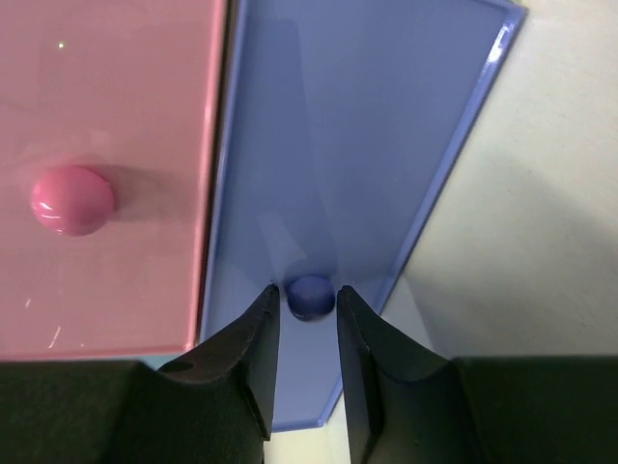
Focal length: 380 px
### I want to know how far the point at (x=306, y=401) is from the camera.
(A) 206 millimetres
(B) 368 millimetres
A

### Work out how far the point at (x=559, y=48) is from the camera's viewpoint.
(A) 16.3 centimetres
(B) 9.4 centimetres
B

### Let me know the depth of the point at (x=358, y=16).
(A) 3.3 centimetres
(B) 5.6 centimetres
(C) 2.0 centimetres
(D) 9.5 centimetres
D

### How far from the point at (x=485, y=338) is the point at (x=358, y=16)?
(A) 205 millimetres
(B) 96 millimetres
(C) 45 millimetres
B

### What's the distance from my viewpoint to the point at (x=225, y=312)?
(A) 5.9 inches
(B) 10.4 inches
A

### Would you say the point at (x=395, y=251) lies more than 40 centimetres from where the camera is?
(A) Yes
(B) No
B

